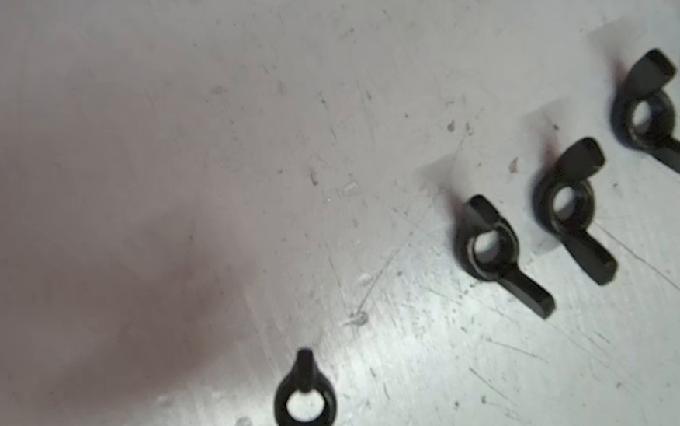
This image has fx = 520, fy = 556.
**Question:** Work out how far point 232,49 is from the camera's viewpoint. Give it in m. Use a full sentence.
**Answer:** The camera sees point 232,49 at a depth of 0.118 m.

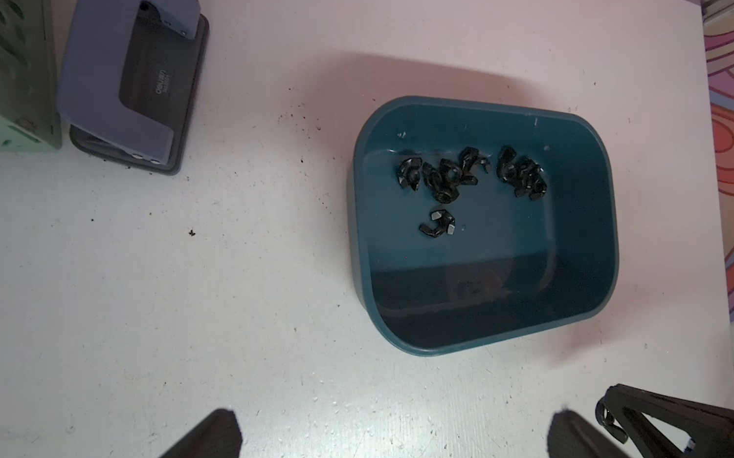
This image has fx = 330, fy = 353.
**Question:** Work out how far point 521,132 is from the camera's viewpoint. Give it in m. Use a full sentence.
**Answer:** The camera sees point 521,132 at a depth of 0.290 m.

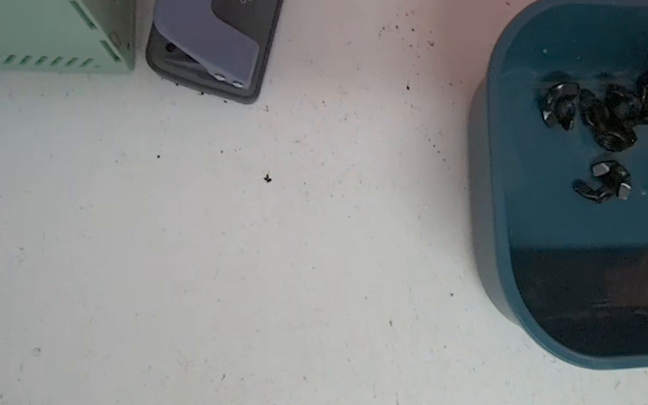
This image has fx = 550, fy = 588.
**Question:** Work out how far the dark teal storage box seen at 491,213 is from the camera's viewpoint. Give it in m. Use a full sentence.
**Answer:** The camera sees the dark teal storage box seen at 491,213 at a depth of 0.240 m.

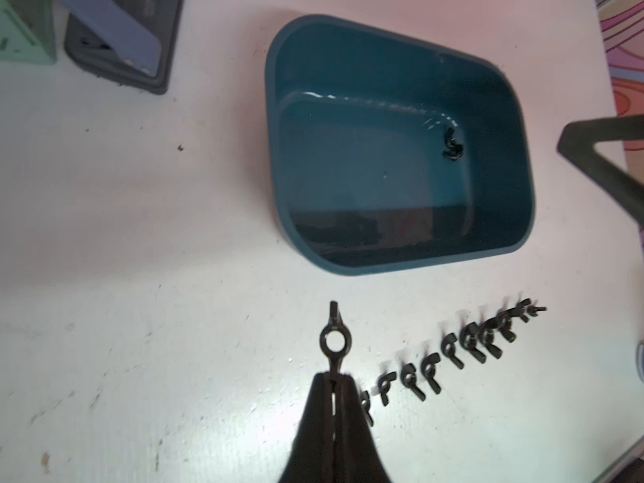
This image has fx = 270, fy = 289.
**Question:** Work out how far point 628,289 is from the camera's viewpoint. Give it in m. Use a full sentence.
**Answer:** The camera sees point 628,289 at a depth of 0.412 m.

